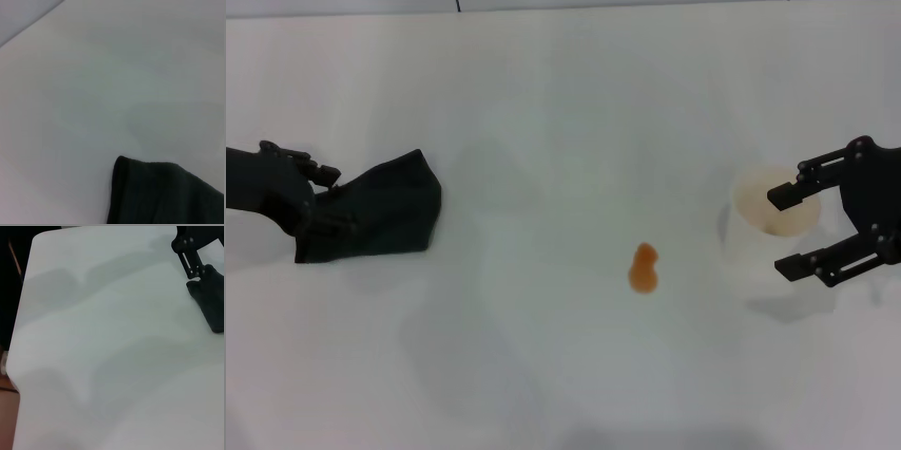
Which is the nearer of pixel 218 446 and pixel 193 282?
pixel 218 446

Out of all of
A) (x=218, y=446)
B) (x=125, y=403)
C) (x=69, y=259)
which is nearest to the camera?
(x=218, y=446)

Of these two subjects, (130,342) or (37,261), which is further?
(37,261)

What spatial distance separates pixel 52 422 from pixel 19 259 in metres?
1.113

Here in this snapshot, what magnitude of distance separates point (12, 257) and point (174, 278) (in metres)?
0.961

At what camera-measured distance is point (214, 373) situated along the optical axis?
1.359 ft

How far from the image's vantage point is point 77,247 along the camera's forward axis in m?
0.676

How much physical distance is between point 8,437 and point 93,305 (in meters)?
0.945

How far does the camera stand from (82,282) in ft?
1.936

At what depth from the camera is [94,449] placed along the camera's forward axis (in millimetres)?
368

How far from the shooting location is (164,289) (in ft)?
1.793

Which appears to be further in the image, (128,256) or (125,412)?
(128,256)

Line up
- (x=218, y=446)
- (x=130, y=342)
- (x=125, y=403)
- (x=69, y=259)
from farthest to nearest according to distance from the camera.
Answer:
1. (x=69, y=259)
2. (x=130, y=342)
3. (x=125, y=403)
4. (x=218, y=446)

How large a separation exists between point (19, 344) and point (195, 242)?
26.3cm

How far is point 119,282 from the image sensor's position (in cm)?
57.7

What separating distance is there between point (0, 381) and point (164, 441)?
1278 millimetres

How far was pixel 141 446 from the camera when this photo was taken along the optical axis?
36.3 centimetres

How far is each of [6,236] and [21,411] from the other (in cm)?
104.2

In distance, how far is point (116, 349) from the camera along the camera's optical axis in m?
0.466

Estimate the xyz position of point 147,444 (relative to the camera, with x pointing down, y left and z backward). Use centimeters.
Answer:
(10.2, -3.4, -36.3)

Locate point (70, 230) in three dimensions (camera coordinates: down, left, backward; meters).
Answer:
(-0.207, 0.079, -0.731)

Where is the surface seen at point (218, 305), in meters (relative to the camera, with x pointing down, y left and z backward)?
(-0.041, -0.136, -0.471)

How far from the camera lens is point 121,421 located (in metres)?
0.387
